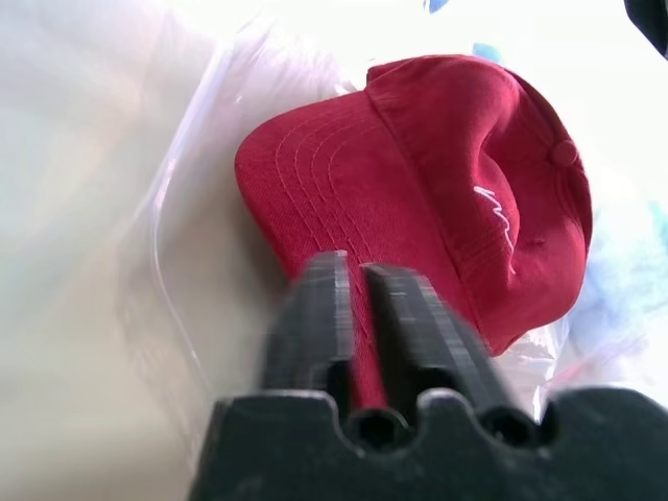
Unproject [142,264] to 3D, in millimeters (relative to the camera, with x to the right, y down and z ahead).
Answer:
(-60, 5, 132)

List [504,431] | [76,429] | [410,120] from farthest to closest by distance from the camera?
[410,120], [76,429], [504,431]

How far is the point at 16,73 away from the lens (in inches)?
5.00

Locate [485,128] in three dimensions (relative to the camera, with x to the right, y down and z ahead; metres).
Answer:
(0.077, -0.059, 0.201)

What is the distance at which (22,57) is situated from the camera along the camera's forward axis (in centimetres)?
13.1

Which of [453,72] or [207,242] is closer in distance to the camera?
[207,242]

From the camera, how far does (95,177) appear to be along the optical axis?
0.132 metres

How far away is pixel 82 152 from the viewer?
132mm

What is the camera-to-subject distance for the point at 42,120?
12.7cm

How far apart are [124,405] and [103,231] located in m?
0.053

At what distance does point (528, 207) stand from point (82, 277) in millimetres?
211

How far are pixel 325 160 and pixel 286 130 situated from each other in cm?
2.2

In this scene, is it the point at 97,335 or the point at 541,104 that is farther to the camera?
the point at 541,104

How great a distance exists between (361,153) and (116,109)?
103mm

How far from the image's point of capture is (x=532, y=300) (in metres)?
0.194

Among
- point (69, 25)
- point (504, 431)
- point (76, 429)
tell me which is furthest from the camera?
point (69, 25)

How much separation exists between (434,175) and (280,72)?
0.363ft

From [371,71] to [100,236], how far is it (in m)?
0.166

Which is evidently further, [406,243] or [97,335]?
[406,243]

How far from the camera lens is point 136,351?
0.119 meters

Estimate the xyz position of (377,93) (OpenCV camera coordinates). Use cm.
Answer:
(2.5, -8.2, 21.6)

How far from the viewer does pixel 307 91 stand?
246mm

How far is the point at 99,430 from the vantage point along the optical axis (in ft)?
0.343
